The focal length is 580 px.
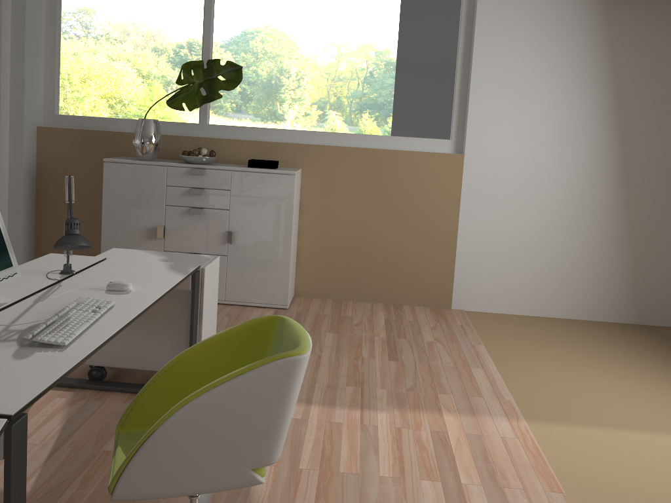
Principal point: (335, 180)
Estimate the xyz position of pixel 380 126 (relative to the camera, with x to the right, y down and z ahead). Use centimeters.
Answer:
(38, -46, 487)

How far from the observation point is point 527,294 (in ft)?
15.8

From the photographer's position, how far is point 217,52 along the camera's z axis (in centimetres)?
489

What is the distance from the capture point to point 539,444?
9.07ft

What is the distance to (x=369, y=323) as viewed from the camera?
14.3 feet

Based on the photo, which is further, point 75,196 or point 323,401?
point 75,196

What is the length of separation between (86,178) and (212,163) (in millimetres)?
1130

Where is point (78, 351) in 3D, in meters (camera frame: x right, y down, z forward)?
(-0.80, 0.54, 1.81)

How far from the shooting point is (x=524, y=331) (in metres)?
4.41

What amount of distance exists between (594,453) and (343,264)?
2.51m

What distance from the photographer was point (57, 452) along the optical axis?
2.44 m

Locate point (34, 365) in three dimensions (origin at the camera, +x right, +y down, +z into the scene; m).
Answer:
(-0.88, 0.54, 1.69)

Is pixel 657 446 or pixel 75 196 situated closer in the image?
pixel 657 446

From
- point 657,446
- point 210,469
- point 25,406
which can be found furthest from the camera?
point 657,446

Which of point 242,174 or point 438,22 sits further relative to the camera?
point 438,22

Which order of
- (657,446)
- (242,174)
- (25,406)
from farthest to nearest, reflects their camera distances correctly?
(242,174), (657,446), (25,406)

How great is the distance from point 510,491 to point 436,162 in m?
2.78

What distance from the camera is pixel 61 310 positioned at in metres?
2.07

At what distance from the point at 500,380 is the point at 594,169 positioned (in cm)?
209

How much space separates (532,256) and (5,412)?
4.16 meters

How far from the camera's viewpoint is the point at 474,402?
3.16m

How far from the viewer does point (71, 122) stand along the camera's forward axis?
4.98 m

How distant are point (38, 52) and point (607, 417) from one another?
4.93m
